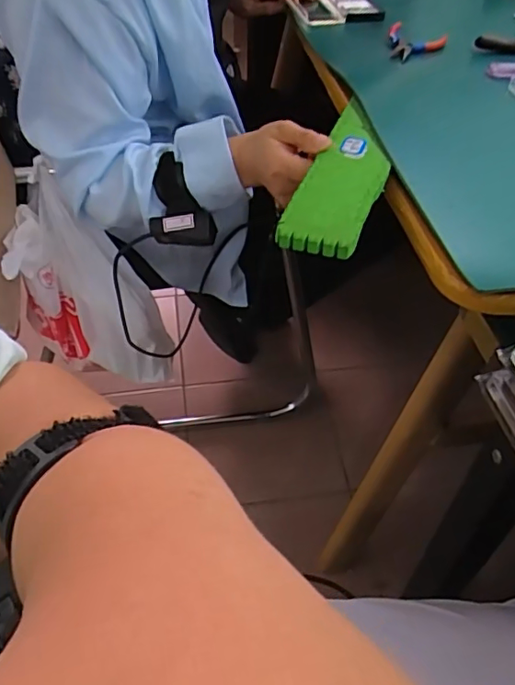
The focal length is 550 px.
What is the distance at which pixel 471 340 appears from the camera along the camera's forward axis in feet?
1.901

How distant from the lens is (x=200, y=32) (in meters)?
0.649

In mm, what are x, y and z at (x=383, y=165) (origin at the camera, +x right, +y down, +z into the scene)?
(108, -151, 466)

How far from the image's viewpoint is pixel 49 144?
0.630 m

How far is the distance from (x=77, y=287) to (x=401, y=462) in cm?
53.9

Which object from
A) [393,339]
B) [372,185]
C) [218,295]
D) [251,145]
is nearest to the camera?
[372,185]

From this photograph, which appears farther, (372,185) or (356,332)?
(356,332)

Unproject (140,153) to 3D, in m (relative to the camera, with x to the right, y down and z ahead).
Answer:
(-0.138, -0.223, 0.646)

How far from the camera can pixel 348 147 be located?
49.7 cm

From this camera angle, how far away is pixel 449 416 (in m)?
0.695

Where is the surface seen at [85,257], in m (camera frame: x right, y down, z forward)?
(-0.252, -0.125, 0.805)

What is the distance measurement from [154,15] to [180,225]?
24.3 cm

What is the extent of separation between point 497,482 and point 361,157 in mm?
356

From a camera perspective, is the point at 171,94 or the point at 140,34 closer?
the point at 140,34

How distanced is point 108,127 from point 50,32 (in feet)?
0.346

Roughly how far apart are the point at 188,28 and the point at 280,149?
0.239 meters

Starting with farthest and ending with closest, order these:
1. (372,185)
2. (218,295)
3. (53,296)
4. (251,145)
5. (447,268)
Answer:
(218,295), (53,296), (251,145), (372,185), (447,268)

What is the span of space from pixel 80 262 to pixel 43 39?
0.321m

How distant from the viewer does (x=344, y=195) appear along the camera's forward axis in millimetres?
437

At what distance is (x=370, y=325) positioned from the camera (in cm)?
124.4

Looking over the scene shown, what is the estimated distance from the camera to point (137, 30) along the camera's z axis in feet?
1.950

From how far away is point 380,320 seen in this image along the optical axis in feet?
4.032

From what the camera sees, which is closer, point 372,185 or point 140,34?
point 372,185
